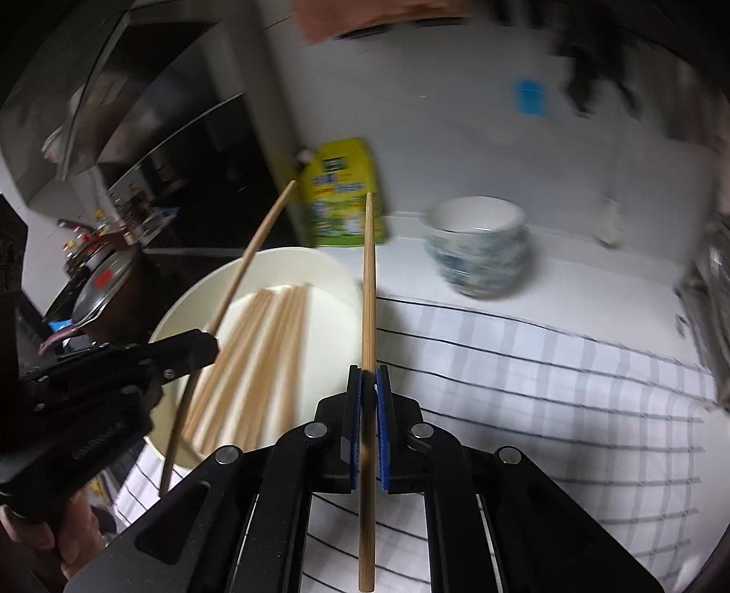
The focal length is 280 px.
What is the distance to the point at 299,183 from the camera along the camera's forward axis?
41.9 centimetres

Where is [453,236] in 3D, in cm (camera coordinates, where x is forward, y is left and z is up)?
(25.9, -8.5, 7.3)

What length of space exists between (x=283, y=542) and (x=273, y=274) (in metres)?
0.36

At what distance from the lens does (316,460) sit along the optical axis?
7.1 cm

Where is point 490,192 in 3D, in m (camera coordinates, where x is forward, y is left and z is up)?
(0.337, -0.171, 0.165)

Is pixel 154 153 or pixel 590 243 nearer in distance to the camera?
pixel 590 243

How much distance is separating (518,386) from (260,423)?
25.9 centimetres

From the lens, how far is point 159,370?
105mm

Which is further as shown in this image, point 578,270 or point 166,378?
point 578,270

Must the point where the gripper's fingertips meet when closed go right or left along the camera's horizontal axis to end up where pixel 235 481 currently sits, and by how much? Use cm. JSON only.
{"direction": "left", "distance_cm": 3.5}

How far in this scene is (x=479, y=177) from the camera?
1.080 feet

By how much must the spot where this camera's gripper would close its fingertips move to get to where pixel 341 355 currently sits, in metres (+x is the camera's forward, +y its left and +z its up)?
(0.158, 0.027, -0.009)

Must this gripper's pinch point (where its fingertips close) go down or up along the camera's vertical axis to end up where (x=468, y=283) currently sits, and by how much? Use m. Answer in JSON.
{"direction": "up", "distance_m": 0.067}

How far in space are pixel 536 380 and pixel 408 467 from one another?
236mm

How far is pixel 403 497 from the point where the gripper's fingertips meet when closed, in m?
0.15

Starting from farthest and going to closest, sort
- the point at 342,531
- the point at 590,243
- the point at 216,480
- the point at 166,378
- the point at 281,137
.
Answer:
the point at 281,137, the point at 590,243, the point at 342,531, the point at 166,378, the point at 216,480

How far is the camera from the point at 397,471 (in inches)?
2.71

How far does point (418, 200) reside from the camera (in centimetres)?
39.8

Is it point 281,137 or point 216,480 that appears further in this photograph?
point 281,137

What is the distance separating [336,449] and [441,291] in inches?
11.96

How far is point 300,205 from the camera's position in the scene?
1.424 feet

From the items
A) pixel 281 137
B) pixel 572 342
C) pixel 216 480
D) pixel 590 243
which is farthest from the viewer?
pixel 281 137

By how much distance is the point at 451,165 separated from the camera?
0.33 meters

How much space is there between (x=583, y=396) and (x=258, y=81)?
563mm

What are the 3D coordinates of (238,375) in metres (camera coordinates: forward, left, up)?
(0.294, 0.148, -0.074)

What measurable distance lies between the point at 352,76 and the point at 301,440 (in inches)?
16.17

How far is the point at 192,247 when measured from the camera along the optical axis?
2.047 feet
